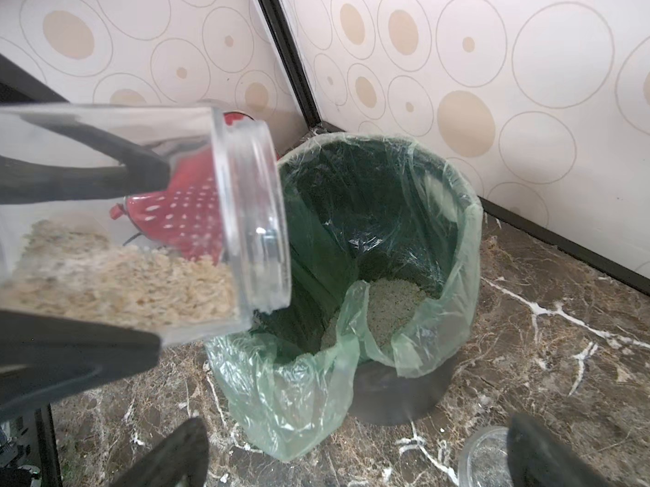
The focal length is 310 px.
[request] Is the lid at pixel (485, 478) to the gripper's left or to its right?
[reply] Right.
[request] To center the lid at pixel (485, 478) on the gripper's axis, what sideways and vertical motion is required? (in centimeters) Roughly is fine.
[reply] 13 centimeters to the right, then 25 centimeters down.
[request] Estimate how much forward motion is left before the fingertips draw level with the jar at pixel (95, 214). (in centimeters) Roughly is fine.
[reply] 2 centimeters.
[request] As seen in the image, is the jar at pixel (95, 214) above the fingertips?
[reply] Yes.
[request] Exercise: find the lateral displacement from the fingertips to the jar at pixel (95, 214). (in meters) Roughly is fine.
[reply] 0.07 meters to the left.
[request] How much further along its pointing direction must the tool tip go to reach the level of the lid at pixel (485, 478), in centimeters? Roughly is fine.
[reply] 13 centimeters.
